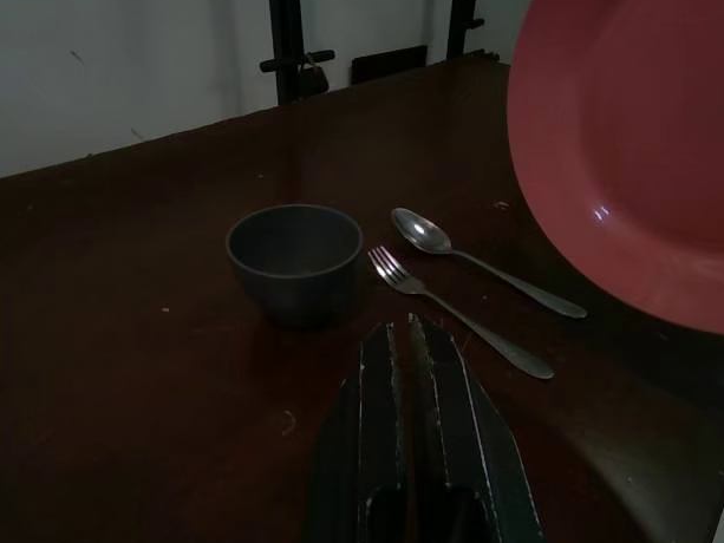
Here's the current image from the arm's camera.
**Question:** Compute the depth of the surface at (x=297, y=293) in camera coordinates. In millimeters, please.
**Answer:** Roughly 306 millimeters.

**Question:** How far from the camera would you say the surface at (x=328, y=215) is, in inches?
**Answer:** Roughly 14.1 inches.

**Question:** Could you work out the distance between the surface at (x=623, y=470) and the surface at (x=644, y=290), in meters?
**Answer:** Roughly 0.101 meters.

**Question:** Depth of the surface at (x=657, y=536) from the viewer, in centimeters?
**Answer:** Roughly 23.4 centimeters.

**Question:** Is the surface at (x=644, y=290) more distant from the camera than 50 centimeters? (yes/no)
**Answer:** No.

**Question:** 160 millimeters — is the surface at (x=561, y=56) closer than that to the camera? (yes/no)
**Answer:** No.

